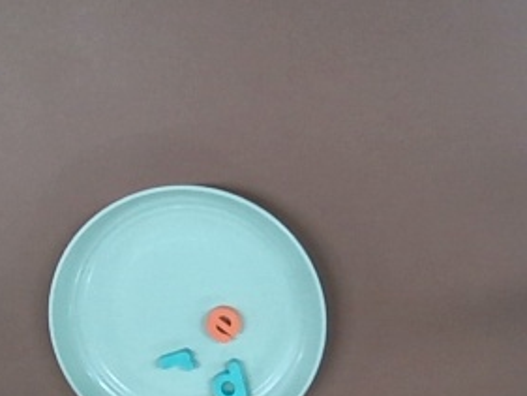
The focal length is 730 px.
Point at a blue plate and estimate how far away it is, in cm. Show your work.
Pixel: (177, 252)
Edge pixels: (49, 318), (325, 318)
Apparent size = 325 - 49 = 276 px
Physical size ~ 19.9 cm
Distance from the camera = focal length * physical size / apparent size = 730 * 19.9 / 276 = 52.6 cm
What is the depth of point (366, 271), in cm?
52.2
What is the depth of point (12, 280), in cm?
54.4
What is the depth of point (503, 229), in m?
0.507
